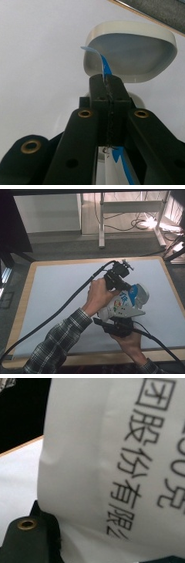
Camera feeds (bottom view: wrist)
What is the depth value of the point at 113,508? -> About 6.3 cm from the camera.
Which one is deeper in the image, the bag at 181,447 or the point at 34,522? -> I'd go with the point at 34,522.
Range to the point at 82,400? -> I'd say 6.1 cm.
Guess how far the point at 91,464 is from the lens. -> Around 6.3 cm.
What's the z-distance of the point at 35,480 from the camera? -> About 33.2 cm.
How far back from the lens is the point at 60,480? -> 7.0 cm from the camera.
